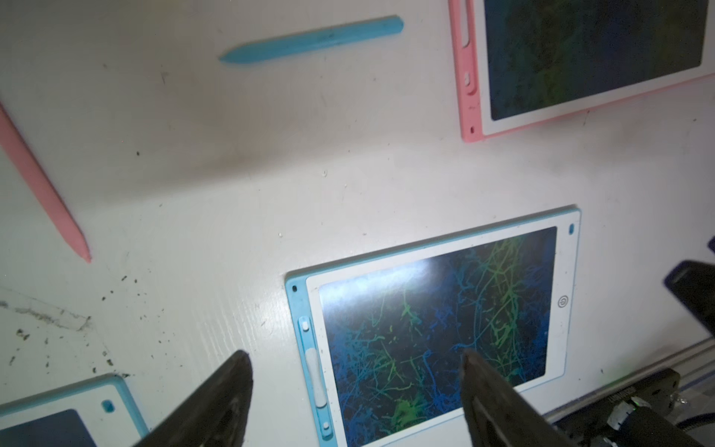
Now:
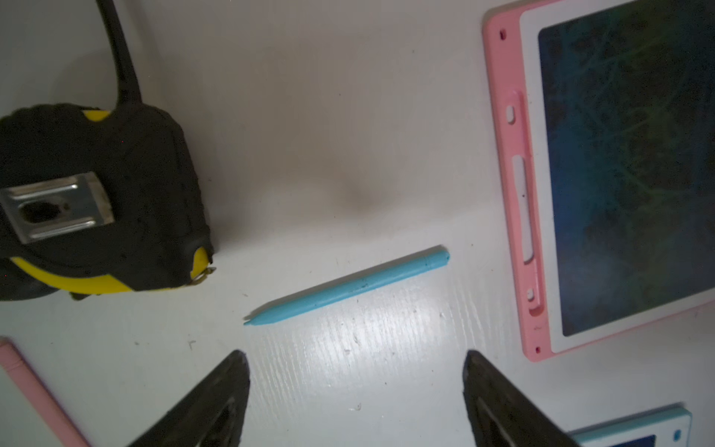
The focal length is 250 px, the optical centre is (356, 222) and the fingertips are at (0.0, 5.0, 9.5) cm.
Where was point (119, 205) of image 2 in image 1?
out of view
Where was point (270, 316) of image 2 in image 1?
[243, 55]
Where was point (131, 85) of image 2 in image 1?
out of view
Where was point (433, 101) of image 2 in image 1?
out of view
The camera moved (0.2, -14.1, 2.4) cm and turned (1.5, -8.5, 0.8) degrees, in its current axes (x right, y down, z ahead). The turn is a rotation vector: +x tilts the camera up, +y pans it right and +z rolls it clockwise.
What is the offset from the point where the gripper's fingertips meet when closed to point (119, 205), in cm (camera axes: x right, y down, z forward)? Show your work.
Same point in image 1: out of view, so can't triangulate
Estimated depth ≈ 9.8 cm
Right of the camera = (x - centre x) * depth / focal length = (119 - 356) * 9.8 / 250 = -9.3 cm
Down from the camera = (y - centre y) * depth / focal length = (205 - 222) * 9.8 / 250 = -0.7 cm
Offset = (right, down, depth) - fingertips = (-9.3, -0.7, 9.8) - (0.0, 5.0, 9.5) = (-9.3, -5.7, 0.3) cm
Between the fingers? no
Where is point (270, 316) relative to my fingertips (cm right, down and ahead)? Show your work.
Same point in image 1: (243, 55)
Lens distortion: small
Corrected for the turn = (243, 55) rotated by (-1.5, 8.5, -0.8) degrees = (285, 74)
Disparity in y = 74 - 316 = -242 px
Pixels from centre = 74 - 222 = -148 px
Depth = (focal length * move down - pixels from centre * move ahead) / disparity = (250 * (-14.1) - (-148) * 2.4) / (-242) = (-3525 - (-355.2)) / (-242) = -3169.8 / (-242) = 13.1 cm
Right of the camera ≈ -4.5 cm
Down from the camera ≈ 4.6 cm
Offset = (right, down, depth) - fingertips = (-4.5, 4.6, 13.1) - (0.0, 5.0, 9.5) = (-4.5, -0.4, 3.6) cm
Between the fingers? no
